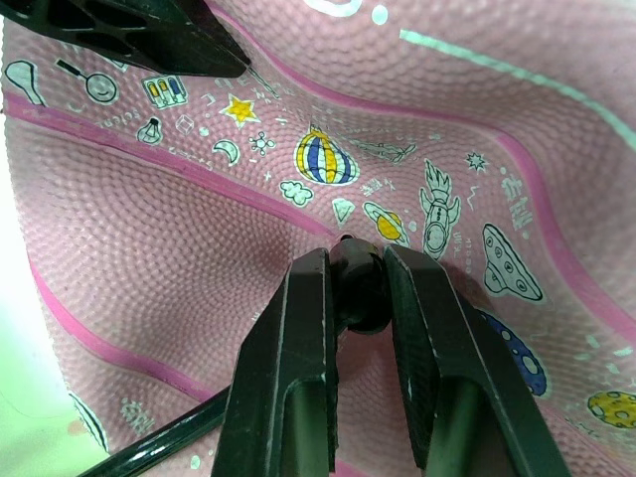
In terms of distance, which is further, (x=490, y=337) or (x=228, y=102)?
(x=228, y=102)

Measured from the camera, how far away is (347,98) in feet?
0.231

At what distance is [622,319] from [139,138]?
10.8 centimetres

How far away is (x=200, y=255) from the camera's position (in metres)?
0.103

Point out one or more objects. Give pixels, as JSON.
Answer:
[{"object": "needle", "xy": [262, 82]}]

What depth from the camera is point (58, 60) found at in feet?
0.282

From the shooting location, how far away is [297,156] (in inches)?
4.28

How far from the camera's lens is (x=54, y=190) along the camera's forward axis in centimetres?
9.2

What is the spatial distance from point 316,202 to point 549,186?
6.4 centimetres

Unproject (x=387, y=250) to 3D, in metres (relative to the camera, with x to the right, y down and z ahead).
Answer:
(0.017, 0.005, 0.098)

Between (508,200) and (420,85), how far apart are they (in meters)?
0.028

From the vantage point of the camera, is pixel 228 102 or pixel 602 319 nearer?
pixel 602 319

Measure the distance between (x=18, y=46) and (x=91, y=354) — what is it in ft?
0.234

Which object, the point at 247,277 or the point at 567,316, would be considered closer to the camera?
the point at 567,316

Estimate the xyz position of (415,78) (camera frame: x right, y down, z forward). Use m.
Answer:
(0.015, -0.024, 0.061)

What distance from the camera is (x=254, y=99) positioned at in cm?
10.2

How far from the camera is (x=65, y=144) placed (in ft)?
0.299

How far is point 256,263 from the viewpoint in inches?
4.46
